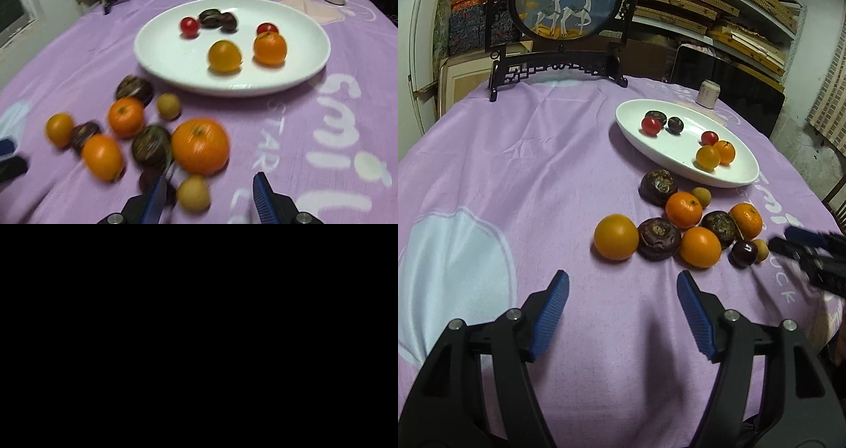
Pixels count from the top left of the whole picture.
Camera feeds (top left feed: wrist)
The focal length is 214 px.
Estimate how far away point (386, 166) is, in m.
0.143
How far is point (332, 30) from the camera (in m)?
0.302
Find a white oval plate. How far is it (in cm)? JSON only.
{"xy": [173, 61], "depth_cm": 25.9}
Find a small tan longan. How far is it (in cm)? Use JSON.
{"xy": [193, 194], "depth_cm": 13.6}
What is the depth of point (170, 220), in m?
0.143
